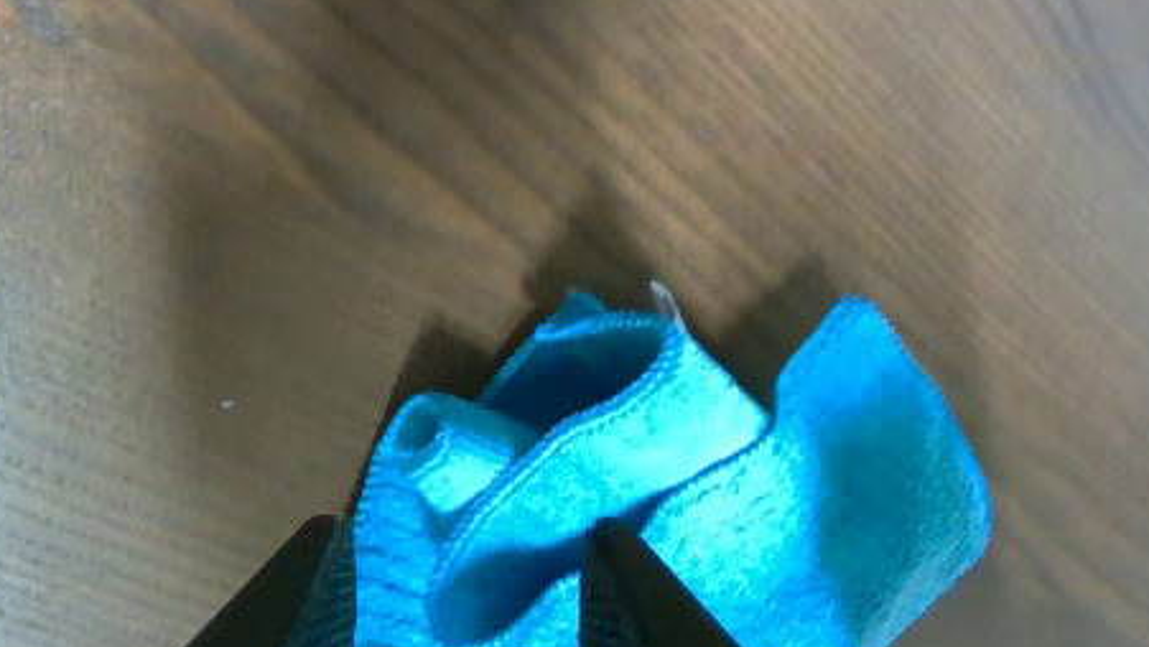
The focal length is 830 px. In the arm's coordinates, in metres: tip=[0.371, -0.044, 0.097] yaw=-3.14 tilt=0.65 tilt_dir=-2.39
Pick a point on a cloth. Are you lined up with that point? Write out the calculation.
Cloth: pixel (813, 508)
Going straight down, the gripper lands at: (227, 395)
Gap right in the image: about 0.141 m
Gap up in the image: about -0.033 m
Image right, in the arm's axes = (cos(yaw), sin(yaw)) = (cos(-3.14), sin(-3.14)) = (-1.000, -0.002)
Image up, in the arm's axes = (-sin(yaw), cos(yaw)) = (0.002, -1.000)
Move = gap right * image right + gap up * image up = 0.141 * (-1.000, -0.002) + (-0.033) * (0.002, -1.000) = (-0.141, 0.033) m
Target = tip + move = (0.371, -0.044) + (-0.141, 0.033) = (0.230, -0.011) m
Distance to move = sqrt((-0.141)^2 + 0.033^2) = 0.145 m
Lined up (within 0.02 m)? 0.145 >= 0.02, so no
